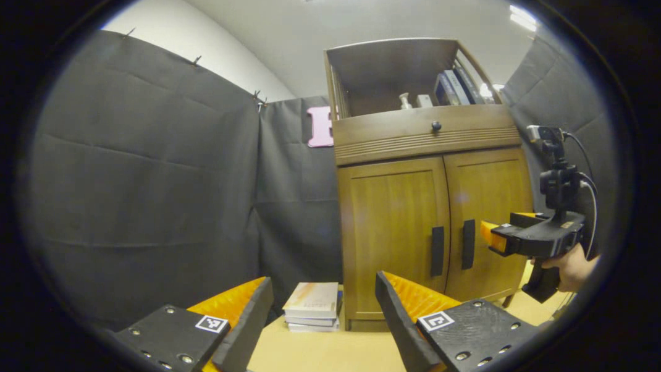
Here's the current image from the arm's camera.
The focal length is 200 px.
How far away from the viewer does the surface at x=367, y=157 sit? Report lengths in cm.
53.1
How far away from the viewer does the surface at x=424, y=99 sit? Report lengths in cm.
73.4
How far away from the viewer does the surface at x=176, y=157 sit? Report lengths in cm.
69.6
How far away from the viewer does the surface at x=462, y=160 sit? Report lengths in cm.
45.1
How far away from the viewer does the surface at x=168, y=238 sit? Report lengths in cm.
57.8
